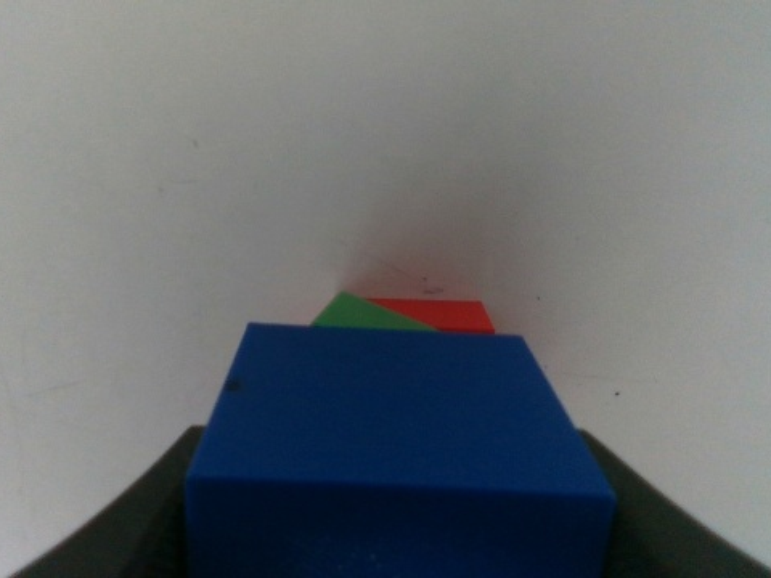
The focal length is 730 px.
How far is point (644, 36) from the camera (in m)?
0.229
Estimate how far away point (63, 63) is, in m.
0.242
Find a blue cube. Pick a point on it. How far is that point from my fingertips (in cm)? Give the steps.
Where the fingertips would meet: at (381, 481), depth: about 11.9 cm
Blue cube: at (399, 434), depth: about 11.1 cm
Ahead = object depth - fingertip depth = 11.1 - 11.9 = -0.8 cm
Right of the fingertips: about 0.2 cm
Down from the fingertips: about -0.9 cm
Distance = sqrt(ahead^2 + right^2 + down^2) = sqrt((-0.8)^2 + 0.2^2 + (-0.9)^2) = 1.2 cm
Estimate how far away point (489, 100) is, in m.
0.238
